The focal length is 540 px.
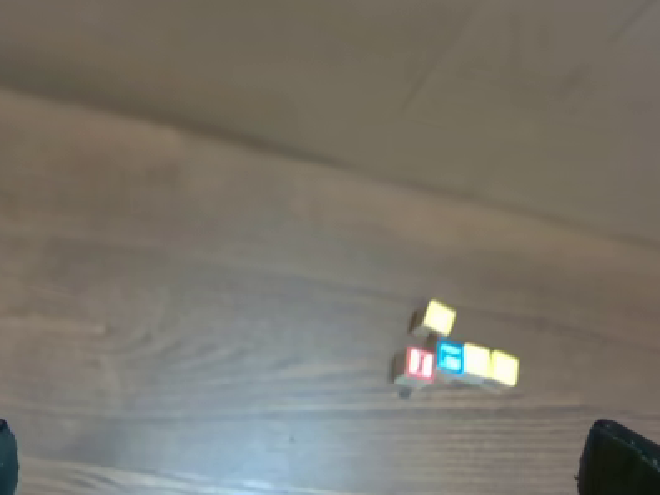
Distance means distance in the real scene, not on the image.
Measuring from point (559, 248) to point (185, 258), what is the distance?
1.617 ft

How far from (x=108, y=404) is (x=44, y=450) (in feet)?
0.200

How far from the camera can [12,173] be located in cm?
52.8

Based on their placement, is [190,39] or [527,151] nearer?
[190,39]

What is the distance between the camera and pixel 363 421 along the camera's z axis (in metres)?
0.525

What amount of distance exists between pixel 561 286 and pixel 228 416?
45.7cm

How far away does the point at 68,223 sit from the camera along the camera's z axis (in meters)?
0.523

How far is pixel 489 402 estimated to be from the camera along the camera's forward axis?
585mm

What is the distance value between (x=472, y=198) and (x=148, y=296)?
43.6 centimetres

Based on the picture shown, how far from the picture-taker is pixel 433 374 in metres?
0.544

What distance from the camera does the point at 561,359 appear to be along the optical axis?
64.6 centimetres

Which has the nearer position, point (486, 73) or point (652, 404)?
point (486, 73)

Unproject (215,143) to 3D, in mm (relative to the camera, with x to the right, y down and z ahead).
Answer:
(-137, -123, 635)

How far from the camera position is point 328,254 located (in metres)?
0.611

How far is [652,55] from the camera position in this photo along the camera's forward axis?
53.4 centimetres

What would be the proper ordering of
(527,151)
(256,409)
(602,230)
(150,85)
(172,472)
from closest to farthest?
(172,472), (256,409), (150,85), (527,151), (602,230)

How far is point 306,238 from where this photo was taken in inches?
24.07

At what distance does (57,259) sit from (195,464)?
0.233 m

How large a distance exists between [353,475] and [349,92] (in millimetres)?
384

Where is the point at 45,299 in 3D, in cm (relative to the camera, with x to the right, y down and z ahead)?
(-26.2, 4.8, 47.8)

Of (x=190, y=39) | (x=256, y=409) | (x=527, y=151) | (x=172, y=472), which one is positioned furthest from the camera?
(x=527, y=151)

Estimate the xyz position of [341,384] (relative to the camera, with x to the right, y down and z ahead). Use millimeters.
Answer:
(11, 137, 537)

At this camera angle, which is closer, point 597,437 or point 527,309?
point 597,437
